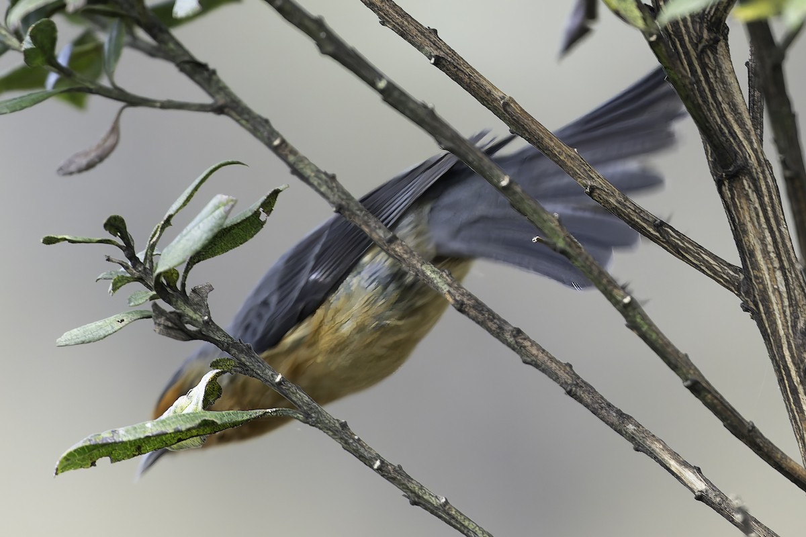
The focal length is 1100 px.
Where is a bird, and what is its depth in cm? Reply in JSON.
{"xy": [450, 225], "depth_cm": 22.9}
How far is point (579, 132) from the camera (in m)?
0.210
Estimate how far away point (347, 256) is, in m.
0.231
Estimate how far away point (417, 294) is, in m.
0.226
